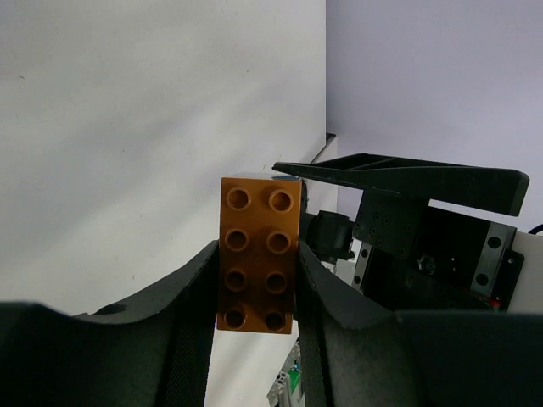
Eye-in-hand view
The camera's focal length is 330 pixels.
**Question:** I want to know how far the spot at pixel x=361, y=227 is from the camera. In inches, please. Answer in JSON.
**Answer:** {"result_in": 8.9}

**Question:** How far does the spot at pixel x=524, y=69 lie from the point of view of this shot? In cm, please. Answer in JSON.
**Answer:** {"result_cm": 54.9}

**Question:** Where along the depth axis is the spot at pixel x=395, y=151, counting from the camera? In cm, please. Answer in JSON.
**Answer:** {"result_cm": 75.2}

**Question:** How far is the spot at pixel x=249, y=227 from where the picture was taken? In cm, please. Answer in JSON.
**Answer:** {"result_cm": 12.6}

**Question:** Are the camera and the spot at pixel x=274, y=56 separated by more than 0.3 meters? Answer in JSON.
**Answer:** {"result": true}

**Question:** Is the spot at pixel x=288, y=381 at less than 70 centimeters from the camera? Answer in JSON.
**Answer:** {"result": false}

